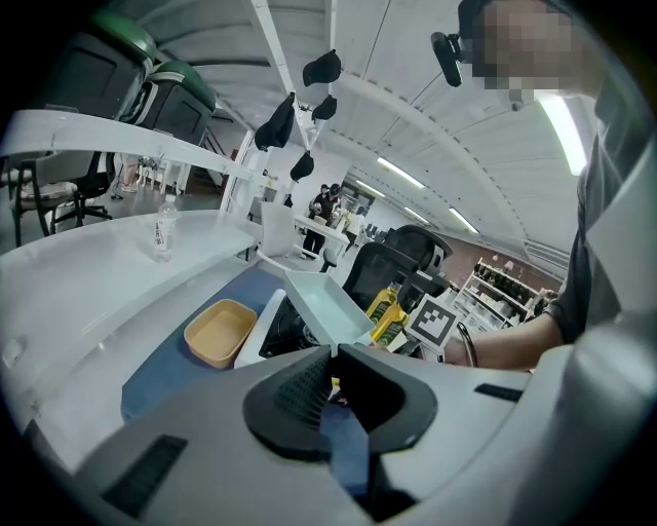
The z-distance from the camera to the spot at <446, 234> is 172.6 inches.
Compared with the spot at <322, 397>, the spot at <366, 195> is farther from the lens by 162.8 inches.
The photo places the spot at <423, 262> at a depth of 21.8 inches.
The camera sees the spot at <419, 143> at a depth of 82.2 inches.
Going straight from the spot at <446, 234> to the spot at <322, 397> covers 229.3 inches.
